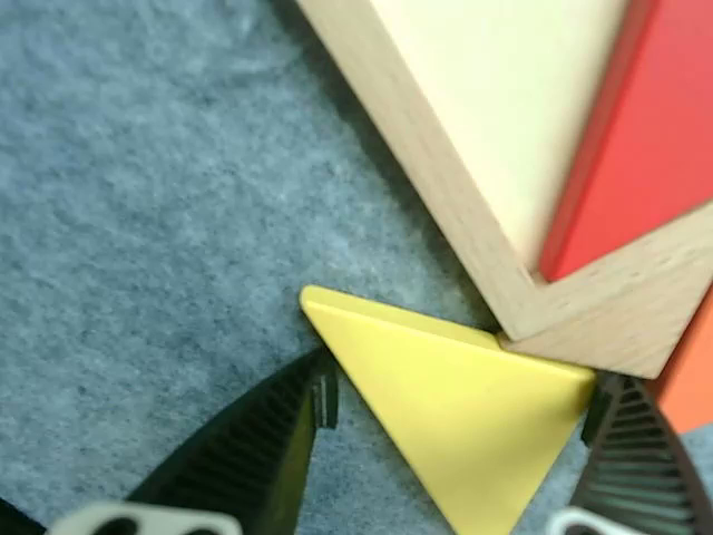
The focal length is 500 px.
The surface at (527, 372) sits 4 inches from the camera.
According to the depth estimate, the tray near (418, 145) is 3 inches from the camera.
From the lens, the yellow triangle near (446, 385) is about 4 inches away.
